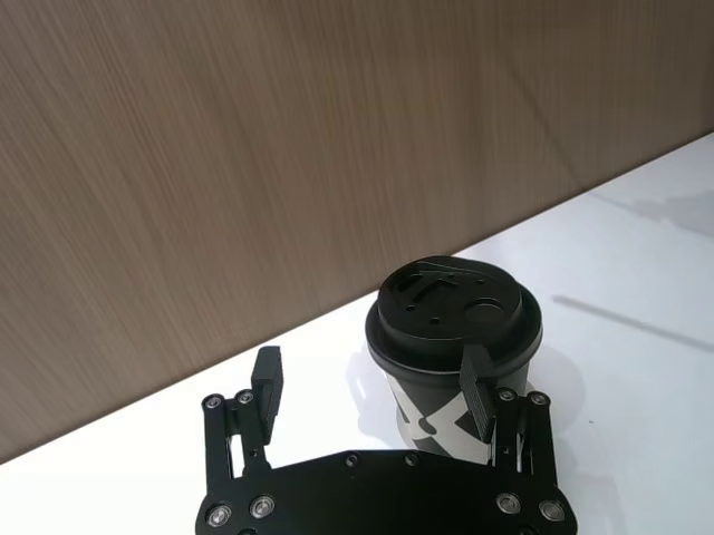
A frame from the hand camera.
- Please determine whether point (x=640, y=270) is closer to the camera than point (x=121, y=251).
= no
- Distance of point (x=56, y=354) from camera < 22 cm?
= no
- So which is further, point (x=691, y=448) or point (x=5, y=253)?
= point (x=5, y=253)
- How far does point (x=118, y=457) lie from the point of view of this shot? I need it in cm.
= 30.5
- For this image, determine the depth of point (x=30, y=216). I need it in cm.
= 28.6
